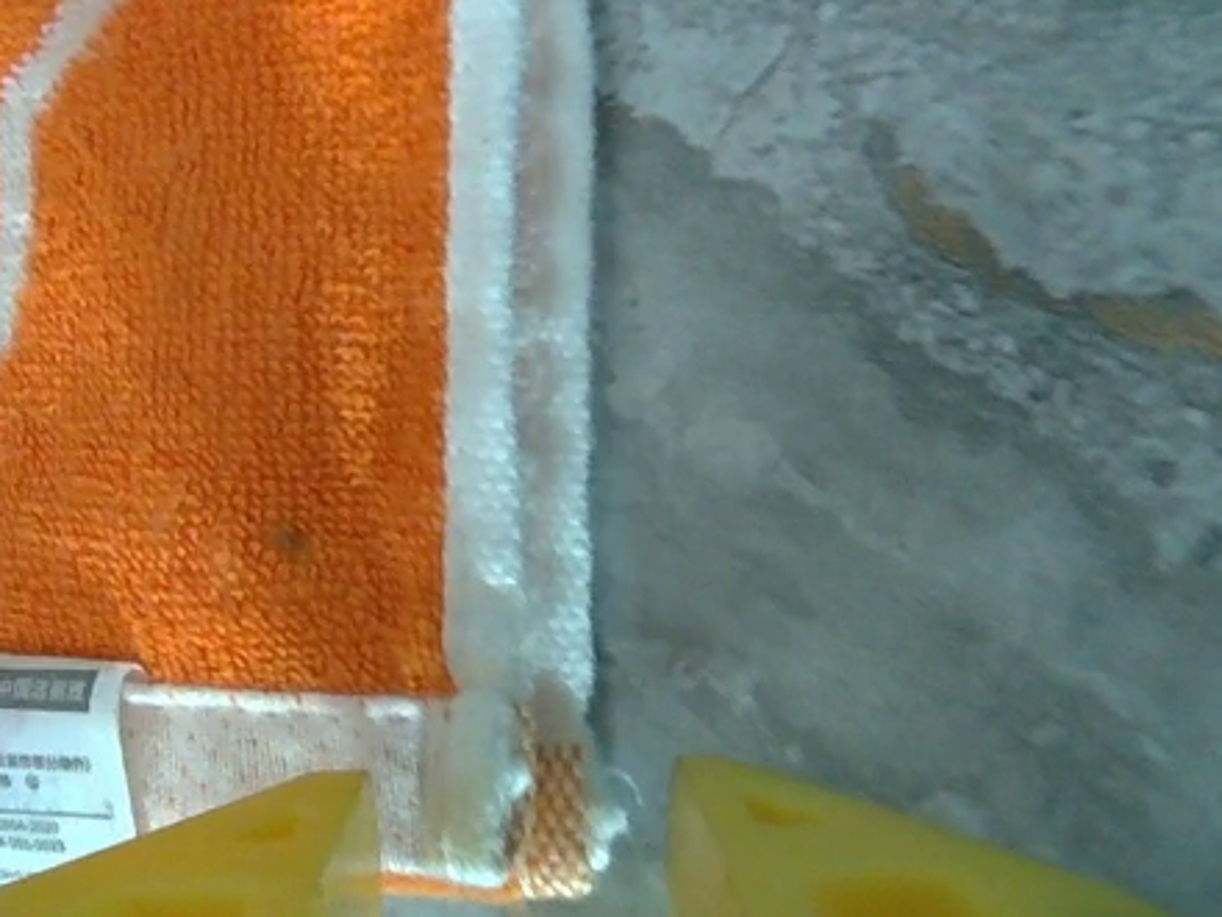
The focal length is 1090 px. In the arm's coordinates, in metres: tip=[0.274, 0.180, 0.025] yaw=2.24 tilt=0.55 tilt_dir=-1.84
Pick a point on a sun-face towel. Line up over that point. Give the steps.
Sun-face towel: pixel (104, 148)
Spot straight below the gripper: (548, 791)
Error right in the picture ≈ -0.044 m
Error up in the picture ≈ 0.062 m
Picture right, in the arm's axes = (cos(yaw), sin(yaw)) = (cos(2.24), sin(2.24)) = (-0.620, 0.784)
Picture up, in the arm's axes = (-sin(yaw), cos(yaw)) = (-0.784, -0.620)
Move = error right × picture right + error up × picture up = -0.044 × (-0.620, 0.784) + 0.062 × (-0.784, -0.620) = (-0.021, -0.073) m
Target = tip + move = (0.274, 0.180) + (-0.021, -0.073) = (0.253, 0.107) m
Length of the move = √((-0.021)² + (-0.073)²) = 0.076 m
Lined up to begin with (within 0.02 m)? 0.076 ≥ 0.02, so no
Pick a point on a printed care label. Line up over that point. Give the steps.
Printed care label: pixel (4, 787)
Spot straight below the gripper: (548, 791)
Error right in the picture ≈ -0.054 m
Error up in the picture ≈ -0.002 m
Picture right, in the arm's axes = (cos(yaw), sin(yaw)) = (cos(2.24), sin(2.24)) = (-0.620, 0.784)
Picture up, in the arm's axes = (-sin(yaw), cos(yaw)) = (-0.784, -0.620)
Move = error right × picture right + error up × picture up = -0.054 × (-0.620, 0.784) + (-0.002) × (-0.784, -0.620) = (0.035, -0.041) m
Target = tip + move = (0.274, 0.180) + (0.035, -0.041) = (0.309, 0.139) m
Length of the move = √(0.035² + (-0.041)²) = 0.054 m
Lined up to begin with (within 0.02 m)? 0.054 ≥ 0.02, so no
